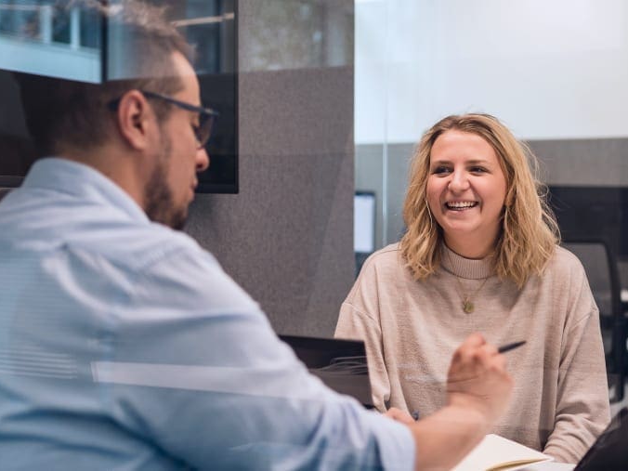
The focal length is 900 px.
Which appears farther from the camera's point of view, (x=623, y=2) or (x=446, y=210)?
(x=623, y=2)

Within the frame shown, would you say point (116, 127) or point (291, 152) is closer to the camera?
point (116, 127)

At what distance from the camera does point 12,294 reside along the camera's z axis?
2.92 feet

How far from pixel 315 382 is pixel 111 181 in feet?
0.90

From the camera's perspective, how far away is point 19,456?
2.76 ft

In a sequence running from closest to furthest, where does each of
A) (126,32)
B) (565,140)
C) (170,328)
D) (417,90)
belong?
(170,328), (126,32), (417,90), (565,140)

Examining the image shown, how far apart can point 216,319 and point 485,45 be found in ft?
5.55

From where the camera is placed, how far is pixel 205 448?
2.63ft

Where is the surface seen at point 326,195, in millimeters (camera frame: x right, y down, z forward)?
(18, -55, 1234)

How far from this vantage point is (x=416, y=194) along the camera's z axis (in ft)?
2.86

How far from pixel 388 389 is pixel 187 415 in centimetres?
19

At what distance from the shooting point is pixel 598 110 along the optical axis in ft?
9.36

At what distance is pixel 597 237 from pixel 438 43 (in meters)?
1.20

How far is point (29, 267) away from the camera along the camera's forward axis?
2.85 feet

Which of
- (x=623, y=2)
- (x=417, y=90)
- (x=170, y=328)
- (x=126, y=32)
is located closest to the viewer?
(x=170, y=328)

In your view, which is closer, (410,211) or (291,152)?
(410,211)

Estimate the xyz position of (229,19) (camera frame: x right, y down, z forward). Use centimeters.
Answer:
(-10, -27, 115)

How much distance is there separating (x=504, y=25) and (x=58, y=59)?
124 centimetres

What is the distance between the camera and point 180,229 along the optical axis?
86 centimetres

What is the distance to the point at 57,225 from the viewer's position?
2.79ft

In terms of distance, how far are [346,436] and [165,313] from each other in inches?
7.4

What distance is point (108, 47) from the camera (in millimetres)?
1075

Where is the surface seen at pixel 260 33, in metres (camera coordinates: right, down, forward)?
(-0.07, -0.26, 1.18)
